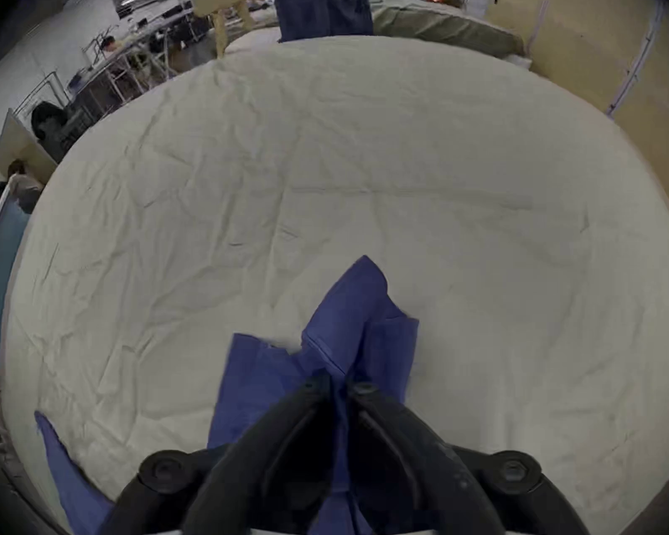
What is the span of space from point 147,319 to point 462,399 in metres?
0.235

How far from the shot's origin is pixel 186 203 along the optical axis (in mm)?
193

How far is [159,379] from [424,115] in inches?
13.74

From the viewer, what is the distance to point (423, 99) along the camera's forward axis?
230 millimetres

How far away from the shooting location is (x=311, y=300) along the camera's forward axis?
5.81 inches

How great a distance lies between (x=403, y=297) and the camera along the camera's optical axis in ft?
0.469

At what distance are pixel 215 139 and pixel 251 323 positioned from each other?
0.220m

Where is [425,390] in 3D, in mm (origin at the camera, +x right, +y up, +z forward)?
(52, -72, 120)

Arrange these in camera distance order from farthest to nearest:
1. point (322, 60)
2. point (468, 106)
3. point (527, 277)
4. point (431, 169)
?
1. point (322, 60)
2. point (468, 106)
3. point (431, 169)
4. point (527, 277)

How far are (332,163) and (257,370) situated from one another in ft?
0.554

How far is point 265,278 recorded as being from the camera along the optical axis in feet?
0.512

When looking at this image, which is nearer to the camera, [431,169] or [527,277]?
[527,277]

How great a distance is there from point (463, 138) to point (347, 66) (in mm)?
227

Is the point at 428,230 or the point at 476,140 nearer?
the point at 428,230

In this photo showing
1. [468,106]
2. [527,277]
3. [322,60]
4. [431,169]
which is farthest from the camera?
[322,60]

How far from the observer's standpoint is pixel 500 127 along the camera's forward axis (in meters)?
0.206

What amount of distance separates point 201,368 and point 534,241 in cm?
26.9

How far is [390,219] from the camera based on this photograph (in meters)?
0.165

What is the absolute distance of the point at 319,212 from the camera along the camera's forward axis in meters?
0.172

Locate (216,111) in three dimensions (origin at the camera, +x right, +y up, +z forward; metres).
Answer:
(-0.167, 0.217, 0.260)

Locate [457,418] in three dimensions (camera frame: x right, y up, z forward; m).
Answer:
(0.073, -0.091, 0.111)

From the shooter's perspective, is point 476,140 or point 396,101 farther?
point 396,101

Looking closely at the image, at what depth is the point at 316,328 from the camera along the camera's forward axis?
104mm
